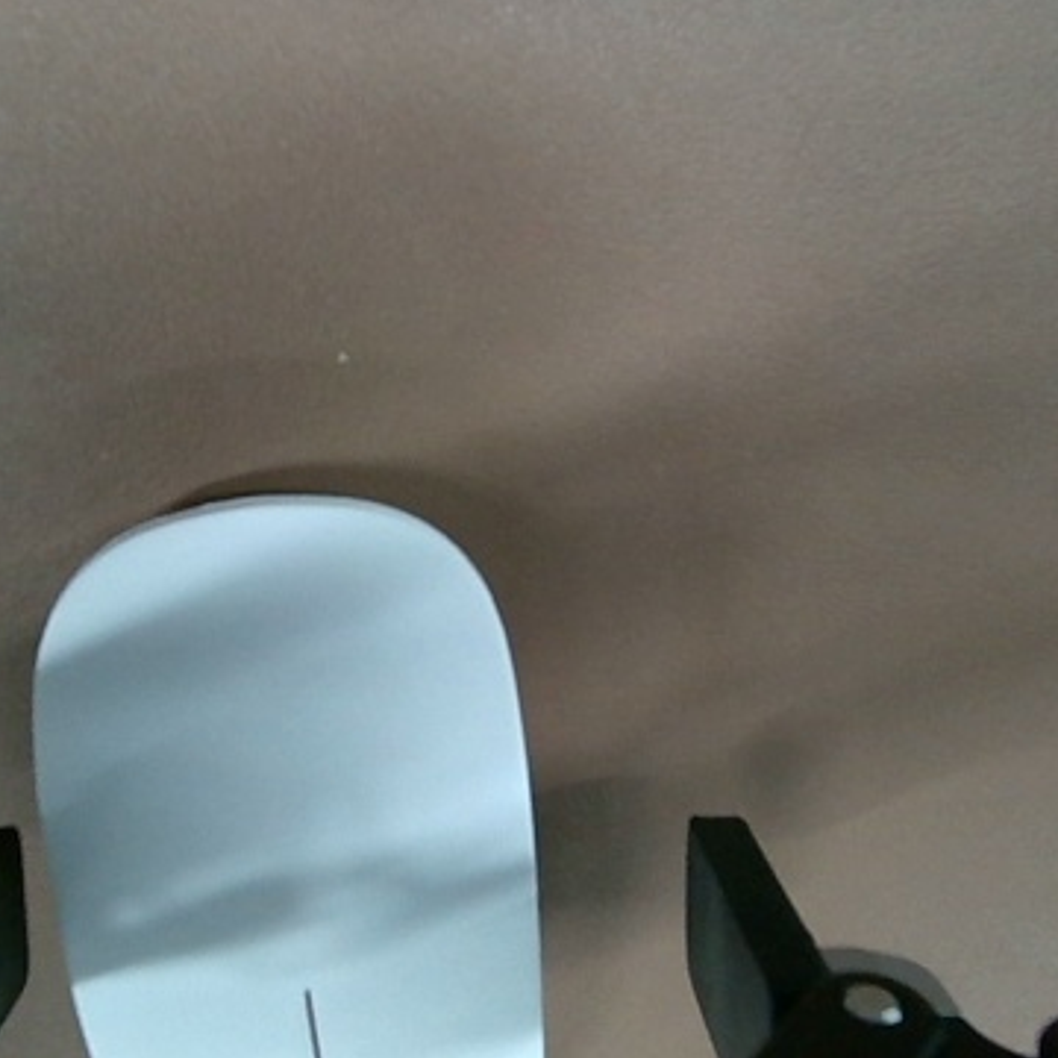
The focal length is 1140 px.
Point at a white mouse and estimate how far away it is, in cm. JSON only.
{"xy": [283, 753], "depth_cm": 13.6}
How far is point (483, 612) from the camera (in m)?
0.135
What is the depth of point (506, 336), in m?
0.135
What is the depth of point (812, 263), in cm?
13.5
